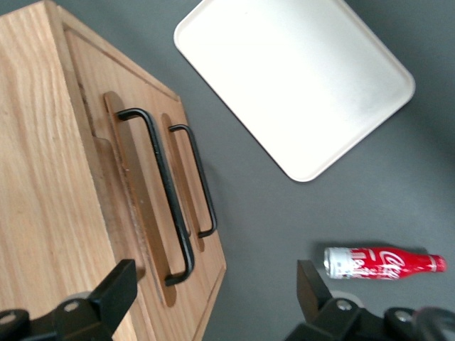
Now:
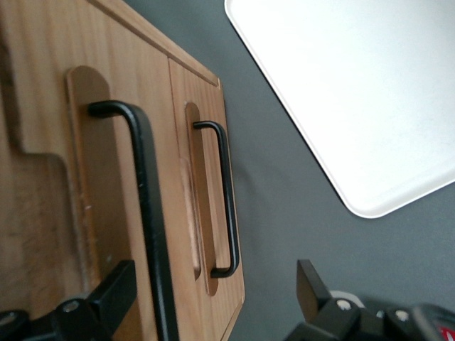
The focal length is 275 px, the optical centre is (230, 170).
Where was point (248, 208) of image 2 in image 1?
[217, 193]
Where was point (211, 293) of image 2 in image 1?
[201, 250]
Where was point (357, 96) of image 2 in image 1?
[282, 95]
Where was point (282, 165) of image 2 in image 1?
[237, 154]
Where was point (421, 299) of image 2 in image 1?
[353, 233]
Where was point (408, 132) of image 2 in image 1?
[320, 115]
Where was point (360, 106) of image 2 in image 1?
[285, 102]
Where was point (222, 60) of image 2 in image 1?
[178, 81]
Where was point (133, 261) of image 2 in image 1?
on the gripper
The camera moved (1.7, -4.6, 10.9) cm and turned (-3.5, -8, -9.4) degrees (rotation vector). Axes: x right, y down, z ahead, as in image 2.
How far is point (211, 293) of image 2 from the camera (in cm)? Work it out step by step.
In image 1: (201, 250)
Lens distortion: small
With the camera's turn undone = (201, 250) rotated by (3.5, 8, 9.4) degrees = (228, 229)
Disparity in y = 229 − 293 = -64 px
Pixels from centre = 229 − 170 = 59 px
Depth = (focal length × move down − pixels from centre × move ahead) / disparity = (275 × (-4.6) − 59 × 10.9) / (-64) = (-1265 − 643.1) / (-64) = -1908.1 / (-64) = 29.8 cm
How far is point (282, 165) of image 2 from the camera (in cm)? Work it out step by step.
In image 1: (237, 154)
Lens distortion: small
With the camera's turn undone = (237, 154) rotated by (3.5, 8, 9.4) degrees = (280, 141)
Disparity in y = 141 − 165 = -24 px
Pixels from centre = 141 − 170 = -29 px
Depth = (focal length × move down − pixels from centre × move ahead) / disparity = (275 × (-4.6) − (-29) × 10.9) / (-24) = (-1265 − (-316.1)) / (-24) = -948.9 / (-24) = 39.5 cm
